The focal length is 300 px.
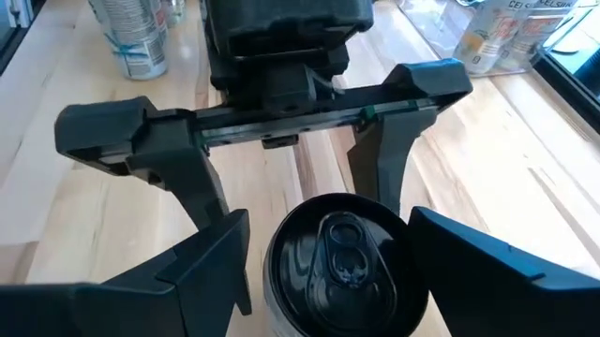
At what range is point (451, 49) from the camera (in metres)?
0.463

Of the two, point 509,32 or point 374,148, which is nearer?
point 374,148

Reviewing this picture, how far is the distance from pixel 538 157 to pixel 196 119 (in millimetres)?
398

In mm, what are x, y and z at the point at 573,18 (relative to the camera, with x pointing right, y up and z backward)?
(367, 209, -418)

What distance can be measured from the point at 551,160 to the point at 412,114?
1.081 feet

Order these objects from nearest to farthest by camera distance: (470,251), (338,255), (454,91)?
(470,251) < (338,255) < (454,91)

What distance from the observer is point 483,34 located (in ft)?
1.311

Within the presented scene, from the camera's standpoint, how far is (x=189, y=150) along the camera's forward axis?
0.123 m

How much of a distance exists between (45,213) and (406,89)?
301mm

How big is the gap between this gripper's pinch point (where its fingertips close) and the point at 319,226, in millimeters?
8

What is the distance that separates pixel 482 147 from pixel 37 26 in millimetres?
584

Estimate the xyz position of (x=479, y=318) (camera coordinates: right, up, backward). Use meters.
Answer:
(0.041, -0.035, -0.072)

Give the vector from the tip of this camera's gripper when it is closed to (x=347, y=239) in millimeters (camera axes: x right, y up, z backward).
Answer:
(4, -6, -1)

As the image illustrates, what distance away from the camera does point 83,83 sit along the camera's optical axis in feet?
1.138

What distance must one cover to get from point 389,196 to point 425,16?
0.491 meters

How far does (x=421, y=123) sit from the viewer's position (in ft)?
0.479

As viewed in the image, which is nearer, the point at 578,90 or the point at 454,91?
the point at 454,91

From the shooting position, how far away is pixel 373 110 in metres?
0.154

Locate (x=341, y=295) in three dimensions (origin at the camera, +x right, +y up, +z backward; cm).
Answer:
(1.2, -4.1, -10.1)

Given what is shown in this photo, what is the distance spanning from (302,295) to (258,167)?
0.717ft

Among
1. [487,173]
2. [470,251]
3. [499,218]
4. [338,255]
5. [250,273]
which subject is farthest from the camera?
[487,173]

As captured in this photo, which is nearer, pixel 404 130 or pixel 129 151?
pixel 129 151

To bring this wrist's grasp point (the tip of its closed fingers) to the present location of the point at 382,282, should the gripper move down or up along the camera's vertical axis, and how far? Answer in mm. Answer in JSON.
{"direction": "down", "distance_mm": 19}

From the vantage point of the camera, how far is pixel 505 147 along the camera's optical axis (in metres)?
0.368

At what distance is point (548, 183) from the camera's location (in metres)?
0.343

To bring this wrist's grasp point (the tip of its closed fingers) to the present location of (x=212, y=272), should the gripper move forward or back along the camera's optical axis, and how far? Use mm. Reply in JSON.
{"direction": "back", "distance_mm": 36}

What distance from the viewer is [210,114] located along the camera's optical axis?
14.0 cm
